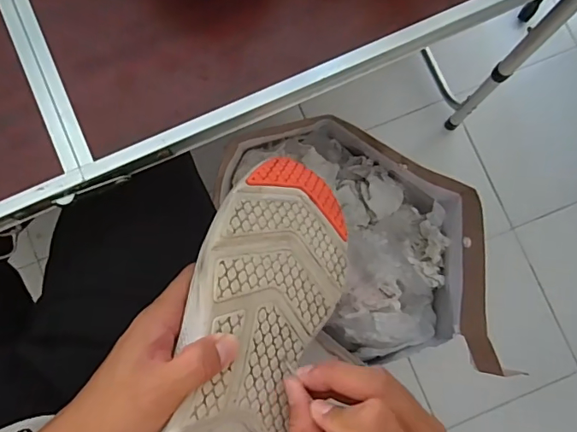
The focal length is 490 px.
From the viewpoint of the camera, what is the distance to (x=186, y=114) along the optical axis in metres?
0.362

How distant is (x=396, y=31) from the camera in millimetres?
376

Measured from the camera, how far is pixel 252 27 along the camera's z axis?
1.246 ft

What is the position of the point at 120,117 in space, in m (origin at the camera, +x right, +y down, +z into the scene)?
(-0.125, -0.073, 0.361)

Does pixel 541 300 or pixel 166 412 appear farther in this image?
pixel 541 300

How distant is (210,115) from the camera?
1.199 ft

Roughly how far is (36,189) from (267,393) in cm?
21.9

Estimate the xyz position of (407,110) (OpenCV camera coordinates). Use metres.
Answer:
(0.245, -0.217, 1.008)

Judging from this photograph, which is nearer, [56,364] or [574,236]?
[56,364]

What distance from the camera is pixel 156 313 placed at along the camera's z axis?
305mm

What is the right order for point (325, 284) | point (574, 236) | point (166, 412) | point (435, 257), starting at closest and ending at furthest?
point (166, 412)
point (325, 284)
point (435, 257)
point (574, 236)

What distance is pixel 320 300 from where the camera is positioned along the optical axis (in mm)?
337

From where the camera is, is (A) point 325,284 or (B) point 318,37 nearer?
(A) point 325,284

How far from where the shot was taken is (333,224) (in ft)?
1.217

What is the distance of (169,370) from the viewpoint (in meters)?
0.264

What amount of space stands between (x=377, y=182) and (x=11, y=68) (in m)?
0.536

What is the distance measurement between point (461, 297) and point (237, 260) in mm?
473

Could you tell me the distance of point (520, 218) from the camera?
0.959m

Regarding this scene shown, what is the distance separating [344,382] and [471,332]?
1.437 ft

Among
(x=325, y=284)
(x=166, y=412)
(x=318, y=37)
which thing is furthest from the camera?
(x=318, y=37)

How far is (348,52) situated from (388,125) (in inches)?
26.82

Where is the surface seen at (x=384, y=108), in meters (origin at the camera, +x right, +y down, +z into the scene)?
(0.201, -0.226, 1.023)

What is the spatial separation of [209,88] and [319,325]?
0.633ft
